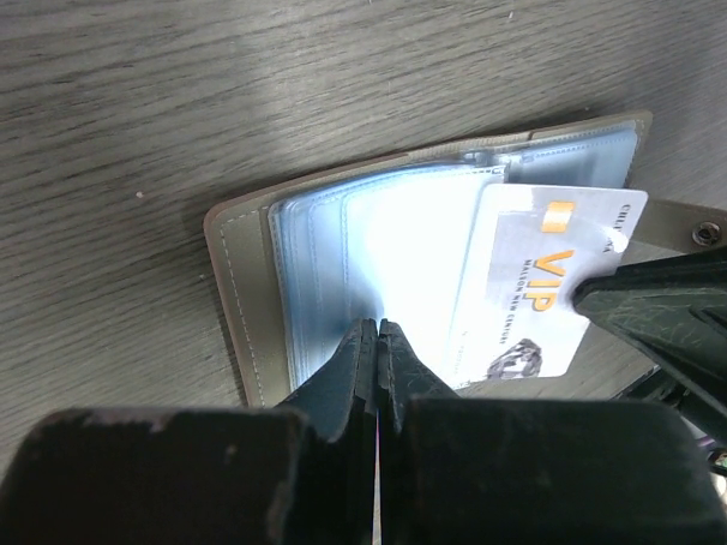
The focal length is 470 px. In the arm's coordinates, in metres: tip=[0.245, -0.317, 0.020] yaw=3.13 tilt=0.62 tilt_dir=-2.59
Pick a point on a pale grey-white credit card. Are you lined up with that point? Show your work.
Pale grey-white credit card: at (542, 238)
Where the gripper would land if lowered straight down: (360, 314)
Offset right in the picture ≈ 0.056 m
Offset up in the picture ≈ 0.023 m
Picture right, in the arm's axes = (cos(yaw), sin(yaw)) = (cos(3.13), sin(3.13)) = (-1.000, 0.012)
Picture up, in the arm's axes = (-sin(yaw), cos(yaw)) = (-0.012, -1.000)
Move = offset right × picture right + offset up × picture up = 0.056 × (-1.000, 0.012) + 0.023 × (-0.012, -1.000) = (-0.056, -0.022) m
Goal = tip + move = (0.245, -0.317) + (-0.056, -0.022) = (0.189, -0.339) m
Distance to move = √((-0.056)² + (-0.022)²) = 0.060 m
Lined up (within 0.02 m)? 0.060 ≥ 0.02, so no
